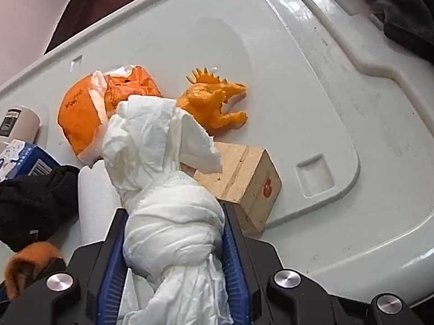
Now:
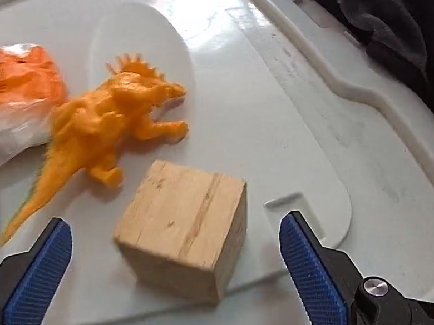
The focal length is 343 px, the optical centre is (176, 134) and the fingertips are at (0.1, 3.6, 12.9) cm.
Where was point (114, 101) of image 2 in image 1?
[191, 105]
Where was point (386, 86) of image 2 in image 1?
[400, 60]
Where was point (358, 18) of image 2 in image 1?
[375, 3]
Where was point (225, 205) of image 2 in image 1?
[250, 165]
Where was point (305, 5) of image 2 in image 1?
out of view
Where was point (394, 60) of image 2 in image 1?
[404, 36]
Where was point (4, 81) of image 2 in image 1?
[115, 100]
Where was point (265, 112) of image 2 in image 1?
[302, 96]
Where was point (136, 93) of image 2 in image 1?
[203, 99]
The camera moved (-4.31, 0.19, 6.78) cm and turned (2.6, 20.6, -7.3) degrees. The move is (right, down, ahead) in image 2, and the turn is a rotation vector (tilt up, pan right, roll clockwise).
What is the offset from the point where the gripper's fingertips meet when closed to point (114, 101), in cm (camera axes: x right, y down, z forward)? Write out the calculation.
Match in image 1: (191, 105)
Lens distortion: small
Corrected for the turn = (191, 105) rotated by (-2.6, -20.6, 7.3) degrees = (67, 114)
Parallax in x = 67 - 114 = -47 px
Pixels from centre = 67 - 176 = -109 px
Depth = (focal length * move right - pixels from centre * move ahead) / parallax = (343 * (-4.31) - (-109) * 6.78) / (-47) = (-1478.33 - (-739.02)) / (-47) = -739.31 / (-47) = 15.7 cm
Right of the camera = (x - centre x) * depth / focal length = (114 - 176) * 15.7 / 343 = -2.8 cm
Down from the camera = (y - centre y) * depth / focal length = (101 - 134) * 15.7 / 343 = -1.5 cm
Offset = (right, down, depth) - fingertips = (-2.8, -1.5, 15.7) - (0.1, 3.6, 12.9) = (-2.9, -5.1, 2.8) cm
Is that point where the fingertips would close? no
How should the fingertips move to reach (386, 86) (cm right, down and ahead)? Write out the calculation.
Match in image 1: (400, 60)
Lens distortion: too large to triangulate
Depth: about 17.1 cm
Right of the camera: about 12.2 cm
Down from the camera: about -2.8 cm
Offset = (right, down, depth) - fingertips = (12.2, -2.8, 17.1) - (0.1, 3.6, 12.9) = (12.1, -6.4, 4.2) cm
Is that point where the fingertips would close? no
